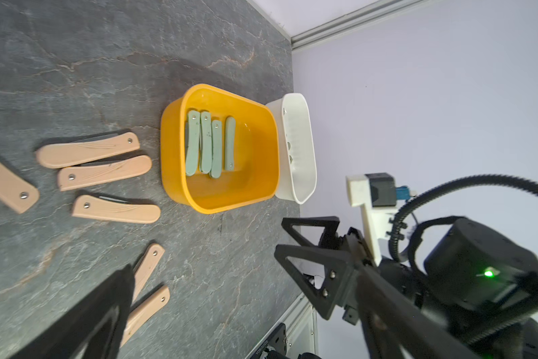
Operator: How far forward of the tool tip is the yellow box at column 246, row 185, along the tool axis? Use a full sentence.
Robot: Projected onto the approach axis, the distance from the fingertips to the yellow box at column 246, row 185 comes to 0.310 meters.
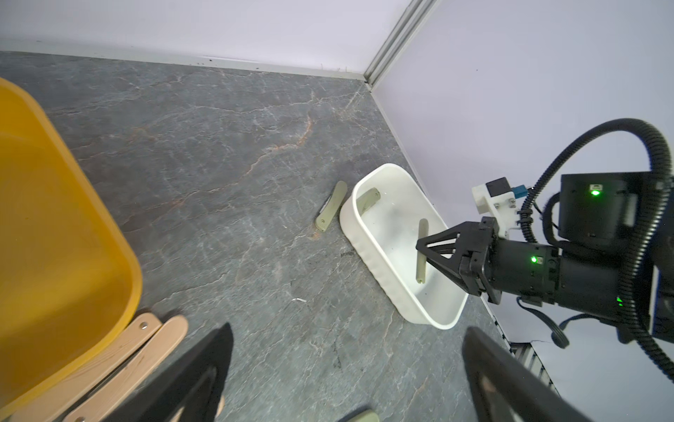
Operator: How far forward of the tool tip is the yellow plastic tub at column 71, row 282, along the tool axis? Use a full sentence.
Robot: Projected onto the approach axis, the distance from the fingertips to the yellow plastic tub at column 71, row 282 comes to 0.100 meters.
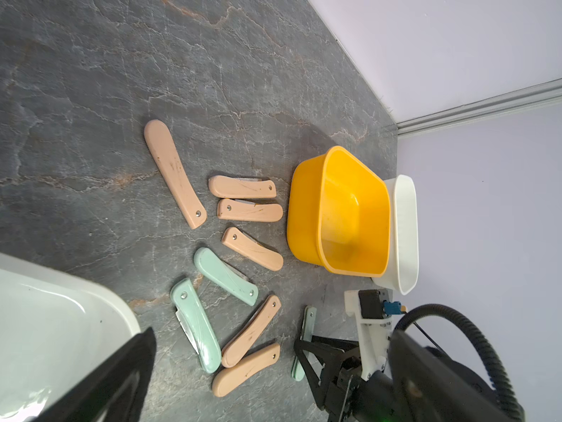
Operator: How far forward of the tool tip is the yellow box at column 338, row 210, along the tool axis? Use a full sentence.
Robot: Projected onto the approach axis, the distance from the fingertips to the yellow box at column 338, row 210 comes to 0.343 meters.
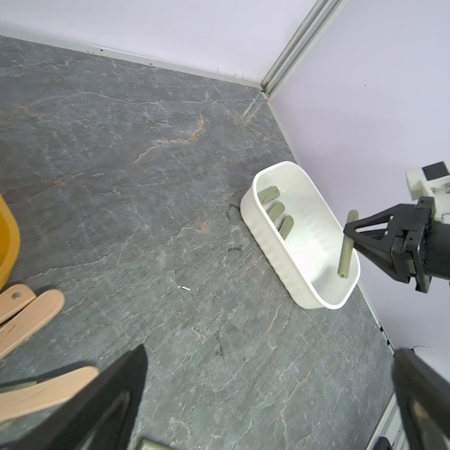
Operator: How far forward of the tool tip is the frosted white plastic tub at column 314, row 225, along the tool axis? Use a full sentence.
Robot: Projected onto the approach axis, the distance from the fingertips to the frosted white plastic tub at column 314, row 225 comes to 0.390 meters.
